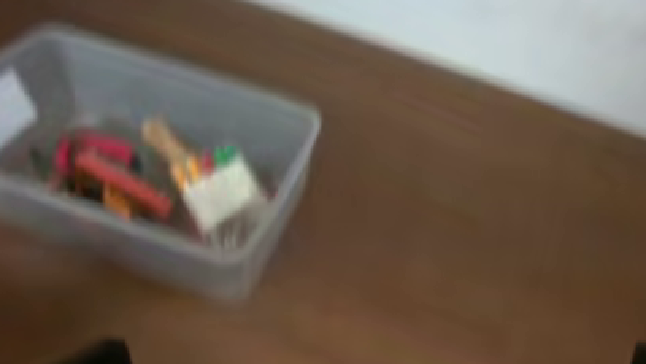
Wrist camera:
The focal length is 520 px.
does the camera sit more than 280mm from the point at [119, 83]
Yes
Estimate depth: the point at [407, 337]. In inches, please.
Estimated at 18.3in.
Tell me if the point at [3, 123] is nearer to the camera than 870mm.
Yes
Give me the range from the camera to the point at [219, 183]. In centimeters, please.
Somewhere near 50.4cm.
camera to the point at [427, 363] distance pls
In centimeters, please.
That's 45.0cm.
